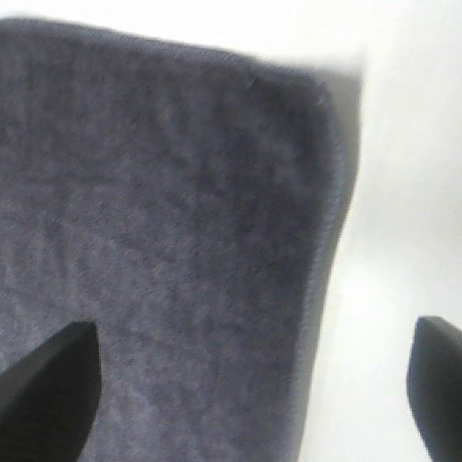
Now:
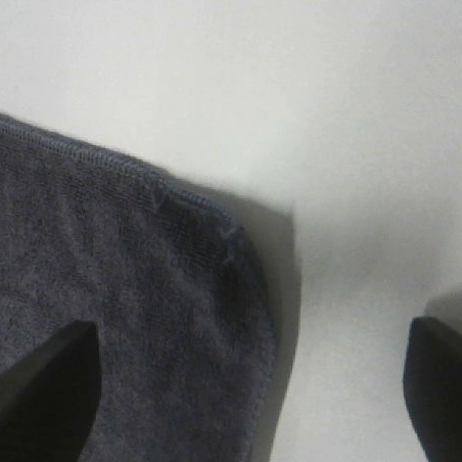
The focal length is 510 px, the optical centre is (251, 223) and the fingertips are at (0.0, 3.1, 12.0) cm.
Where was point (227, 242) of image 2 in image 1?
[308, 103]
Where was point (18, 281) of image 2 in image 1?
[113, 169]
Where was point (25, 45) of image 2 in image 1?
out of view
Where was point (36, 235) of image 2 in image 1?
[133, 127]
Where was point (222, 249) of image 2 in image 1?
[303, 110]
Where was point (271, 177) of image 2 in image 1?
[346, 46]
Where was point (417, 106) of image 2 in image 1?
out of view
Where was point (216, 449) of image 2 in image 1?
[289, 268]
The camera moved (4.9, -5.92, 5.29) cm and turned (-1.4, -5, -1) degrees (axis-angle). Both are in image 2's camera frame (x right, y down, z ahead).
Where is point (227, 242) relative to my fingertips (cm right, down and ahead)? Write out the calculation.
Same point in image 1: (308, 103)
Lens distortion: small
With the camera's turn undone = (308, 103) rotated by (1.4, 5, 1) degrees = (356, 89)
Disparity in y = 89 - 242 = -153 px
Pixels from centre = 89 - 223 = -134 px
Depth = (focal length × move down - pixels from centre × move ahead) / disparity = (510 × (-5.92) - (-134) × 5.29) / (-153) = (-3019.2 - (-708.86)) / (-153) = -2310.34 / (-153) = 15.1 cm
Right of the camera = (x - centre x) × depth / focal length = (227 - 251) × 15.1 / 510 = -0.7 cm
Down from the camera = (y - centre y) × depth / focal length = (242 - 223) × 15.1 / 510 = 0.6 cm
From the fingertips = (right, down, depth) - fingertips = (-0.7, 0.6, 15.1) - (0.0, 3.1, 12.0) = (-0.7, -2.5, 3.1) cm
Is that point where the fingertips would close? no
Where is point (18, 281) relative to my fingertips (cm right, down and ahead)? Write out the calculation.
Same point in image 1: (113, 169)
Lens distortion: small
With the camera's turn undone = (113, 169) rotated by (1.4, 5, 1) degrees = (160, 156)
Disparity in x = 160 - 18 = 142 px
Pixels from centre = 160 - 251 = -91 px
Depth = (focal length × move right - pixels from centre × move ahead) / disparity = (510 × 4.9 - (-91) × 5.29) / 142 = (2499 - (-481.39)) / 142 = 2980.39 / 142 = 21.0 cm
Right of the camera = (x - centre x) × depth / focal length = (18 - 251) × 21.0 / 510 = -9.6 cm
Down from the camera = (y - centre y) × depth / focal length = (281 - 223) × 21.0 / 510 = 2.4 cm
From the fingertips = (right, down, depth) - fingertips = (-9.6, 2.4, 21.0) - (0.0, 3.1, 12.0) = (-9.6, -0.7, 9.0) cm
Is that point where the fingertips would close? no
